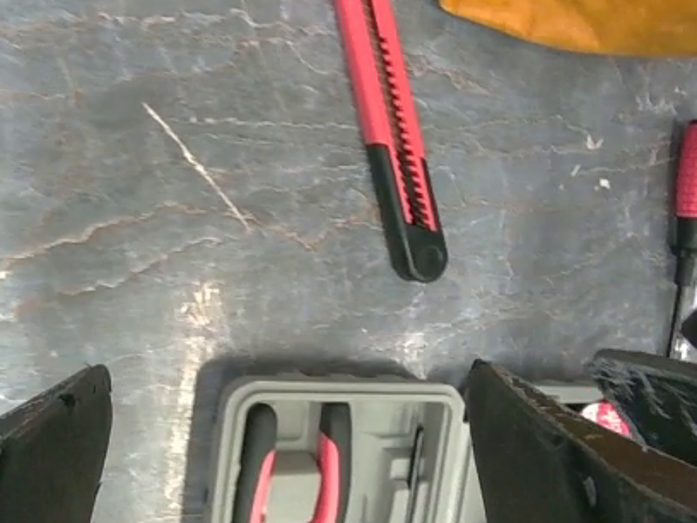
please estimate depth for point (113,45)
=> Around 26.0 cm.
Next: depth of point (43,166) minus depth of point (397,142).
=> Around -5.7 cm.
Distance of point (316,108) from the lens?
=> Around 30.3 cm.
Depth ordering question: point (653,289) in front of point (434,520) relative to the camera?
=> No.
